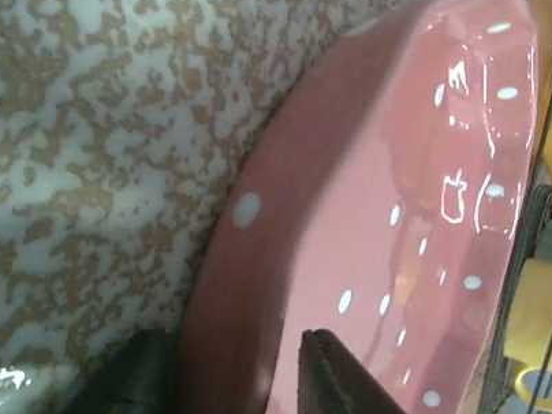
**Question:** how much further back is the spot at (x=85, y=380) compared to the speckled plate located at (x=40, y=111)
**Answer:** 2.2 centimeters.

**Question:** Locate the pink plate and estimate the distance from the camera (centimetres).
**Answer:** (x=410, y=179), 15.9 centimeters

